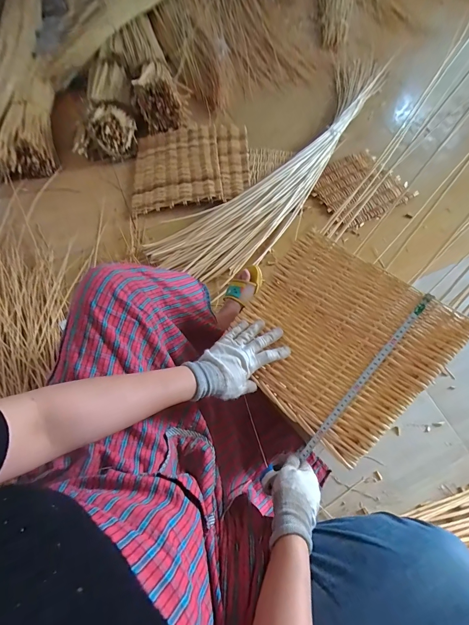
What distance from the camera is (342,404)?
51.1 cm

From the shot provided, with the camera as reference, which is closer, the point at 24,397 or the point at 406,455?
the point at 24,397

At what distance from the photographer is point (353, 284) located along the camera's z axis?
1.793 feet

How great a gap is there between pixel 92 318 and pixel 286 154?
43.44 inches

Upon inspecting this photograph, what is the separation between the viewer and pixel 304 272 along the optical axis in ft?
1.89

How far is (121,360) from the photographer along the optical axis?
0.48 metres

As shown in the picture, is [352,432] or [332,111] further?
[332,111]

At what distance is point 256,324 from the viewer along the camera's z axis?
57.5cm

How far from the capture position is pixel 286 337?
0.57 metres

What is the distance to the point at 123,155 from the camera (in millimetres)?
1278

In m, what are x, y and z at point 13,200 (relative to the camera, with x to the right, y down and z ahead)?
(-0.794, -0.403, 1.080)

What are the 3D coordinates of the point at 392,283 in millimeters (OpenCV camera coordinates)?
(278, -51, 527)

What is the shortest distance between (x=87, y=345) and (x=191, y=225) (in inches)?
28.26

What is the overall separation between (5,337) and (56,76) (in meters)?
1.42

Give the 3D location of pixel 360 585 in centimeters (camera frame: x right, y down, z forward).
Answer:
(15.5, 33.6, 37.0)

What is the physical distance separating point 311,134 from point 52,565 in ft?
5.29

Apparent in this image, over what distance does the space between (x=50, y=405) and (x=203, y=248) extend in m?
0.76

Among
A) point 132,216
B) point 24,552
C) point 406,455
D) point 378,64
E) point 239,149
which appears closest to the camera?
point 24,552

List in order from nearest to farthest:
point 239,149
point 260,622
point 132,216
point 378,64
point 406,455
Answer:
point 260,622 < point 406,455 < point 132,216 < point 239,149 < point 378,64

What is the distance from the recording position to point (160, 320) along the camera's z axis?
55.7 cm

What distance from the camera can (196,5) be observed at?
1697 mm

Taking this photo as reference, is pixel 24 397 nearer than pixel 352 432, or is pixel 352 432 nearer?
pixel 24 397

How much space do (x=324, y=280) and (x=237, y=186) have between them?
76.7cm
